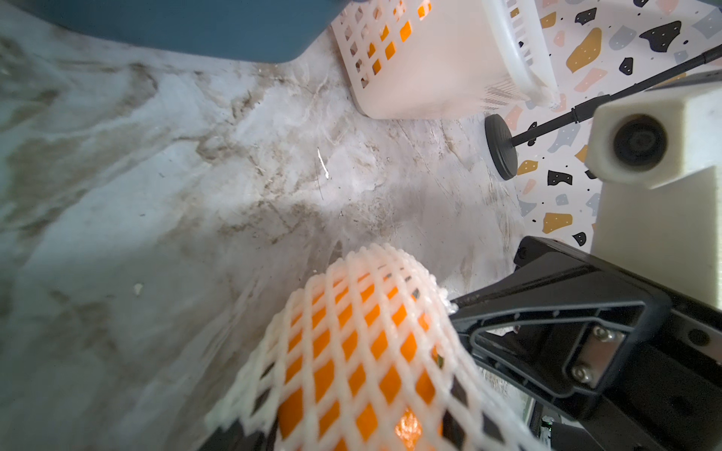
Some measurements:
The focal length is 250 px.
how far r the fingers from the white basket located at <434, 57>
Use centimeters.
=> 14.5
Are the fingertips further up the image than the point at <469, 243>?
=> no
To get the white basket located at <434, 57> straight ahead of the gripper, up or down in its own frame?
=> up
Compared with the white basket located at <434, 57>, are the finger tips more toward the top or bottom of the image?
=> bottom
